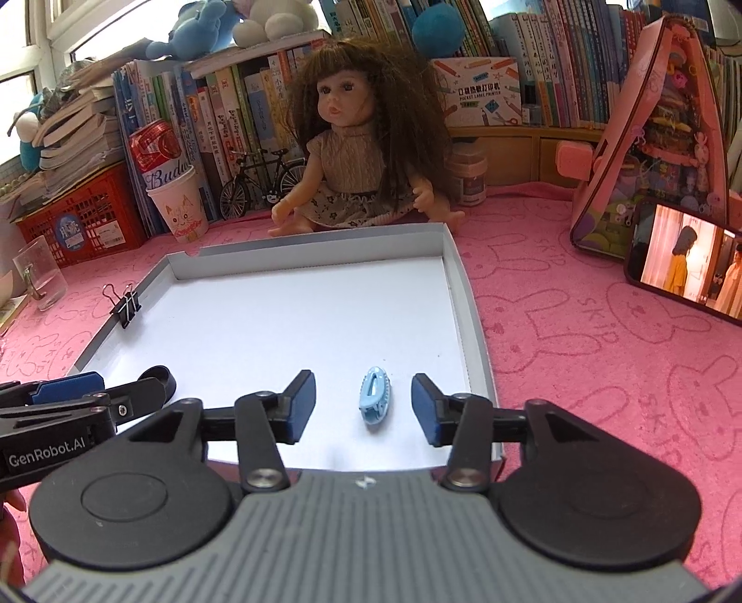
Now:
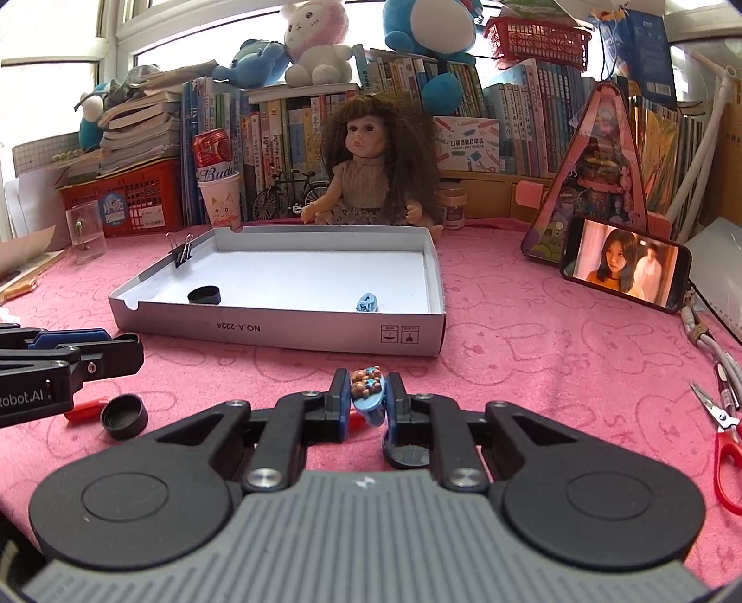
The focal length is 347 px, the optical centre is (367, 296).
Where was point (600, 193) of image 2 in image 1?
[671, 166]
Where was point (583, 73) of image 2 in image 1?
[608, 1]
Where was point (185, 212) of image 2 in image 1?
[145, 222]
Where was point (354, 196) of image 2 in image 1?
[340, 179]
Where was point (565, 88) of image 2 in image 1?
[590, 18]
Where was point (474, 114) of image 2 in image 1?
[481, 52]
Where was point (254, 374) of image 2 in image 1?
hidden
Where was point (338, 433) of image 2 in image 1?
on the gripper
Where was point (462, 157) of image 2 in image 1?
[475, 109]
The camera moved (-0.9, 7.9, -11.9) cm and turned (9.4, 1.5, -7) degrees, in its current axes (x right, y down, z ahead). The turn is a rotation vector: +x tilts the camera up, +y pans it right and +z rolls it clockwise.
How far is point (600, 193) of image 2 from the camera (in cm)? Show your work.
Same point in image 1: (671, 166)
Lens distortion: too large to triangulate
Estimated depth ≈ 34.7 cm
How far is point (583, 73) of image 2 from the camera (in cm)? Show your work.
Same point in image 1: (608, 1)
Lens distortion: too large to triangulate
Estimated depth ≈ 48.1 cm
